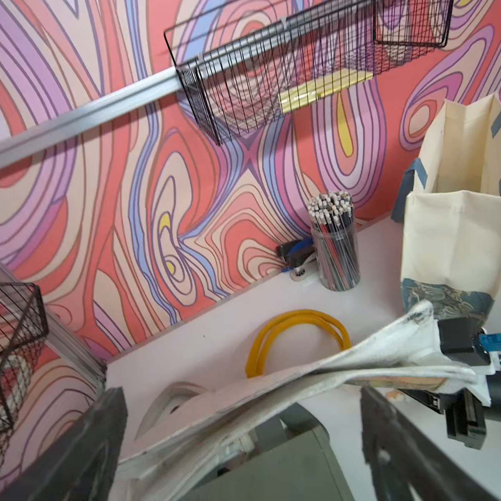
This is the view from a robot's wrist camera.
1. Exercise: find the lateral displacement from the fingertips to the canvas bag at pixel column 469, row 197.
right 28.4 centimeters
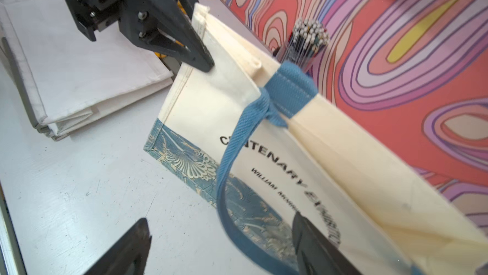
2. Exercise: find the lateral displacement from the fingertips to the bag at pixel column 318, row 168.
right 7.9 centimeters
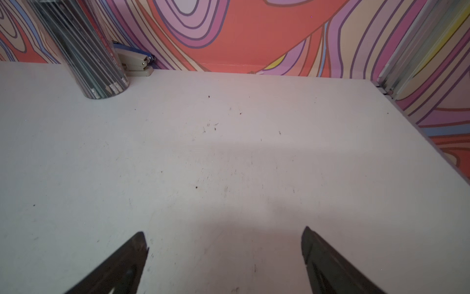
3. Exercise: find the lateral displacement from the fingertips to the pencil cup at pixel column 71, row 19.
left 22.5 centimeters
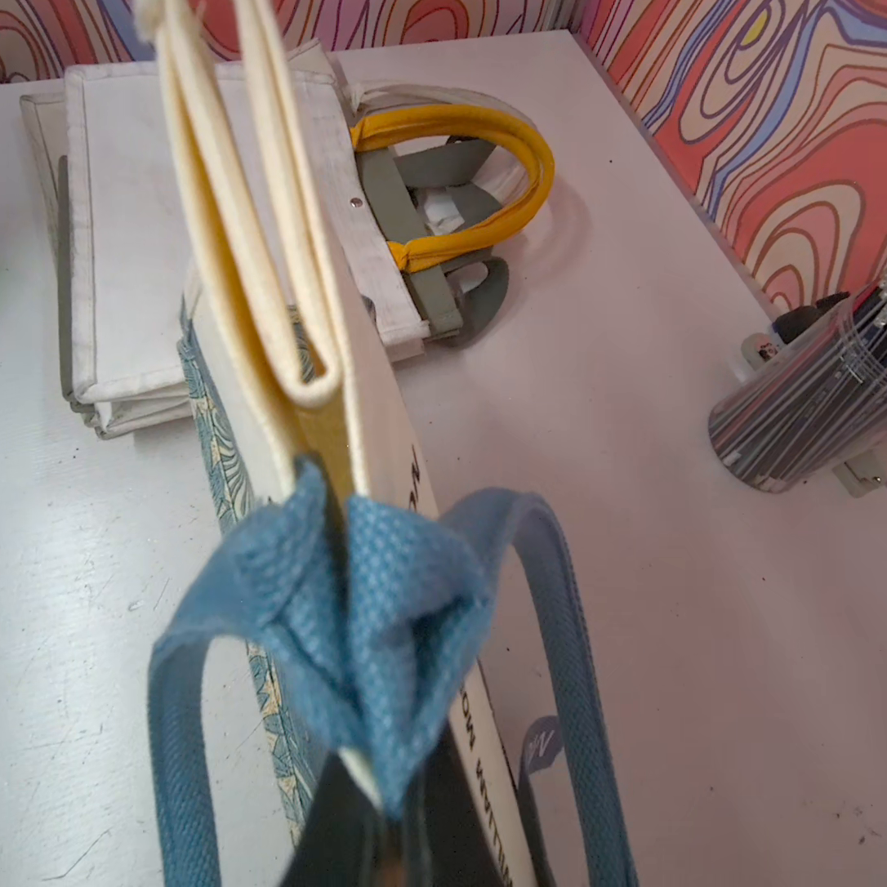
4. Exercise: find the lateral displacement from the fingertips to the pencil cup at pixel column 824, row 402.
right 28.5 centimeters
